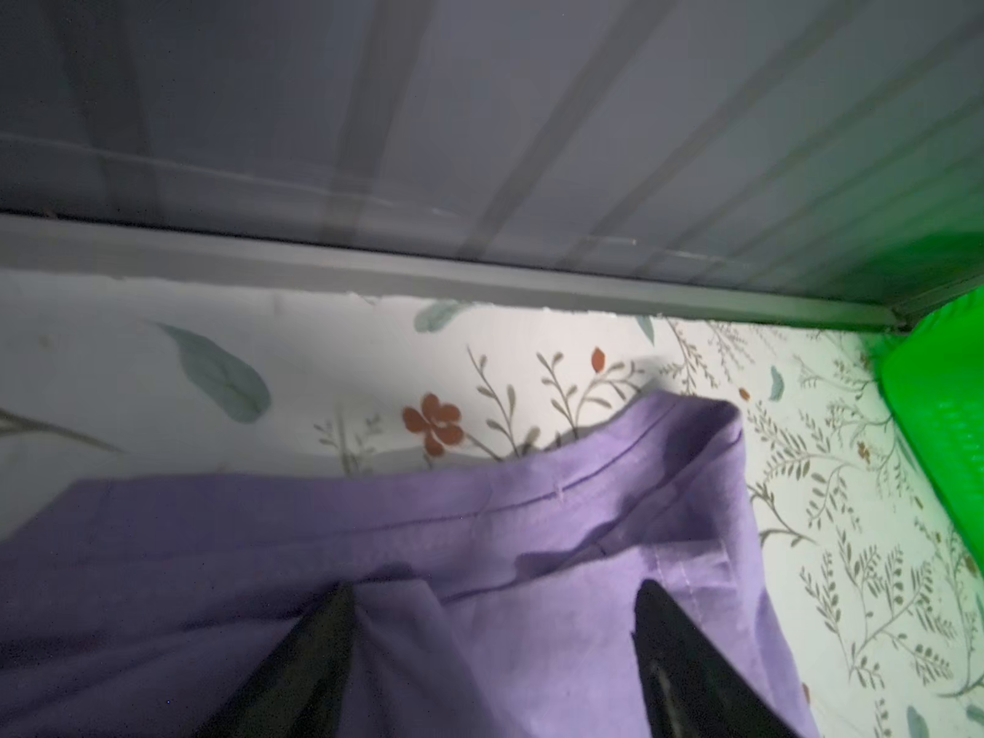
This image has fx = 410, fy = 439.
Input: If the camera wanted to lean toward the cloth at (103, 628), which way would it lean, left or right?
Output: Left.
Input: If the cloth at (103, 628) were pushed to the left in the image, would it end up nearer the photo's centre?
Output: No.
